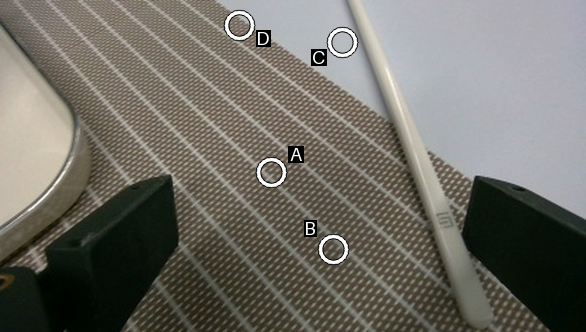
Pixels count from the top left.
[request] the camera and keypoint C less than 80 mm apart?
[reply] No
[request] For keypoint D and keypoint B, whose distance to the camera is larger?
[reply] Keypoint D
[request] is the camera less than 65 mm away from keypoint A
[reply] No
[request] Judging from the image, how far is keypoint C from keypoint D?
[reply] 52 mm
